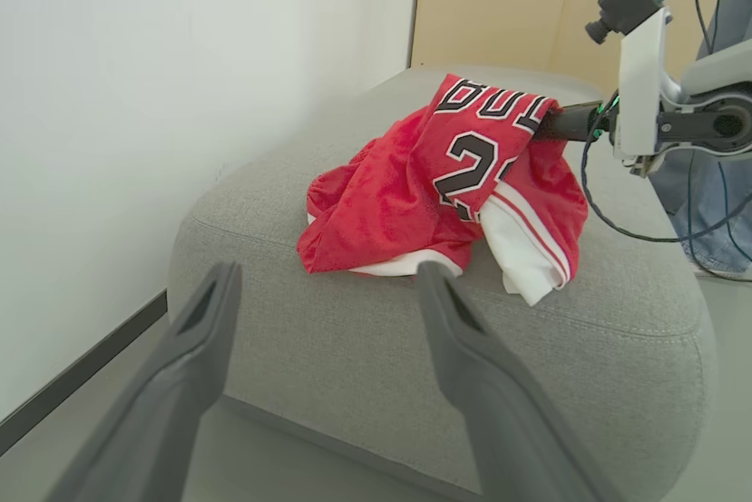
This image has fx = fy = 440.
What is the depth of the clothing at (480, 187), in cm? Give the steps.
True size: about 21.8 cm
Endpoints: (339, 167), (585, 202)
Apparent size = sqrt((585 - 339)^2 + (202 - 167)^2) = 248 px
Distance from the camera = focal length * true size / apparent size = 440 * 21.8 / 248 = 38.7 cm
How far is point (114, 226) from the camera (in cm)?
71.4
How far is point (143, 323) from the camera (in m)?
0.822
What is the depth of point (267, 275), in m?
0.454
